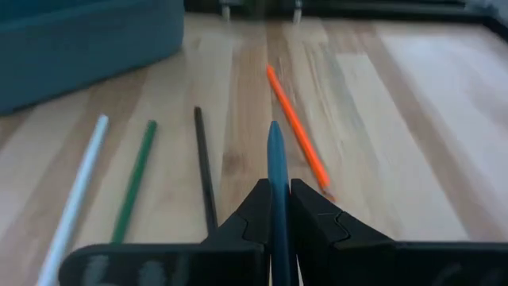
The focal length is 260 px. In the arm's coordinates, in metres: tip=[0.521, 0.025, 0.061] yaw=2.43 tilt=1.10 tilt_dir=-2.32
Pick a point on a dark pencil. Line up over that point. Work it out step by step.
Dark pencil: pixel (205, 171)
Spot straight below the gripper: (280, 187)
Error right in the picture ≈ -0.043 m
Error up in the picture ≈ 0.058 m
Picture right, in the arm's axes = (cos(yaw), sin(yaw)) = (cos(2.43), sin(2.43)) = (-0.757, 0.653)
Picture up, in the arm's axes = (-sin(yaw), cos(yaw)) = (-0.653, -0.757)
Move = error right × picture right + error up × picture up = -0.043 × (-0.757, 0.653) + 0.058 × (-0.653, -0.757) = (-0.005, -0.072) m
New position = tip + move = (0.521, 0.025) + (-0.005, -0.072) = (0.516, -0.047) m
Distance to move = √((-0.005)² + (-0.072)²) = 0.072 m
Lined up to begin with (within 0.02 m)? 0.072 ≥ 0.02, so no
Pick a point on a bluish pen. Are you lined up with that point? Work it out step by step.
Bluish pen: pixel (275, 147)
Spot straight below the gripper: (280, 187)
Error right in the picture ≈ -0.001 m
Error up in the picture ≈ 0.019 m
Picture right, in the arm's axes = (cos(yaw), sin(yaw)) = (cos(2.43), sin(2.43)) = (-0.757, 0.653)
Picture up, in the arm's axes = (-sin(yaw), cos(yaw)) = (-0.653, -0.757)
Move = error right × picture right + error up × picture up = -0.001 × (-0.757, 0.653) + 0.019 × (-0.653, -0.757) = (-0.012, -0.015) m
New position = tip + move = (0.521, 0.025) + (-0.012, -0.015) = (0.509, 0.010) m
Distance to move = √((-0.012)² + (-0.015)²) = 0.019 m
Lined up (within 0.02 m)? 0.019 < 0.02, so yes
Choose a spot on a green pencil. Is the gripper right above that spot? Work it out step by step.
Green pencil: pixel (136, 179)
Spot straight below the gripper: (280, 187)
Error right in the picture ≈ -0.094 m
Error up in the picture ≈ 0.050 m
Picture right, in the arm's axes = (cos(yaw), sin(yaw)) = (cos(2.43), sin(2.43)) = (-0.757, 0.653)
Picture up, in the arm's axes = (-sin(yaw), cos(yaw)) = (-0.653, -0.757)
Move = error right × picture right + error up × picture up = -0.094 × (-0.757, 0.653) + 0.050 × (-0.653, -0.757) = (0.039, -0.099) m
New position = tip + move = (0.521, 0.025) + (0.039, -0.099) = (0.560, -0.074) m
Distance to move = √(0.039² + (-0.099)²) = 0.106 m
Lined up (within 0.02 m)? 0.106 ≥ 0.02, so no
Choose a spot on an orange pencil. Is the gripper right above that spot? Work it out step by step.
Orange pencil: pixel (298, 136)
Spot straight below the gripper: (280, 187)
Error right in the picture ≈ 0.033 m
Error up in the picture ≈ 0.101 m
Picture right, in the arm's axes = (cos(yaw), sin(yaw)) = (cos(2.43), sin(2.43)) = (-0.757, 0.653)
Picture up, in the arm's axes = (-sin(yaw), cos(yaw)) = (-0.653, -0.757)
Move = error right × picture right + error up × picture up = 0.033 × (-0.757, 0.653) + 0.101 × (-0.653, -0.757) = (-0.091, -0.055) m
New position = tip + move = (0.521, 0.025) + (-0.091, -0.055) = (0.430, -0.030) m
Distance to move = √((-0.091)² + (-0.055)²) = 0.106 m
Lined up (within 0.02 m)? 0.106 ≥ 0.02, so no
